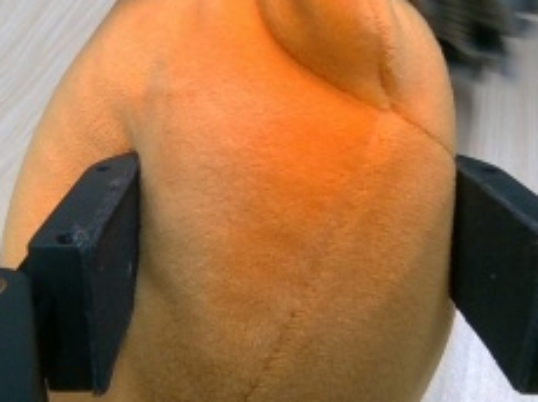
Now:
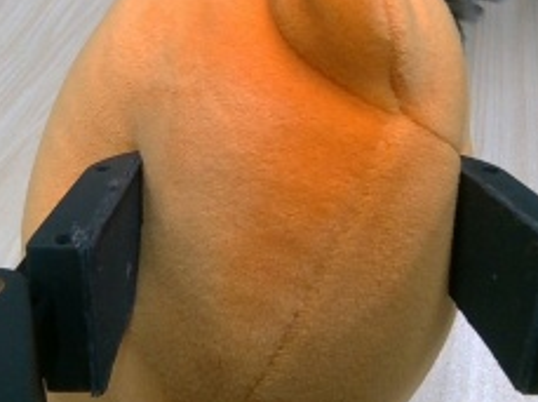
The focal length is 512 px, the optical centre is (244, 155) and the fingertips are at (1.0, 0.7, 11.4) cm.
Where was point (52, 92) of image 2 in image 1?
[39, 111]
